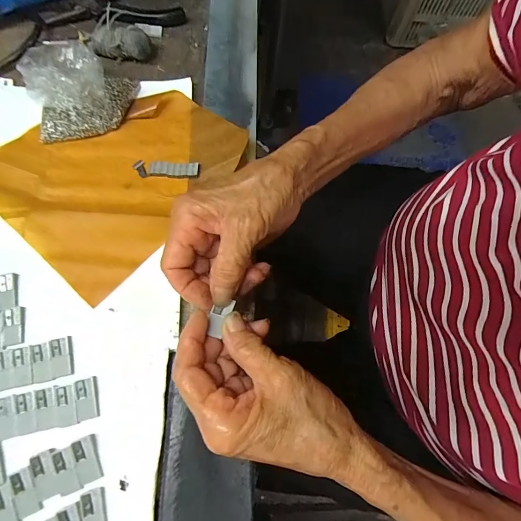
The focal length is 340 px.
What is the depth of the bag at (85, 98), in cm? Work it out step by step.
Edge pixels: (24, 85), (139, 85)
True span ≈ 10.5 cm
Span in pixels = 139 - 24 = 115 px
Depth = focal length · true span / span in pixels = 340 · 10.5 / 115 = 31.0 cm
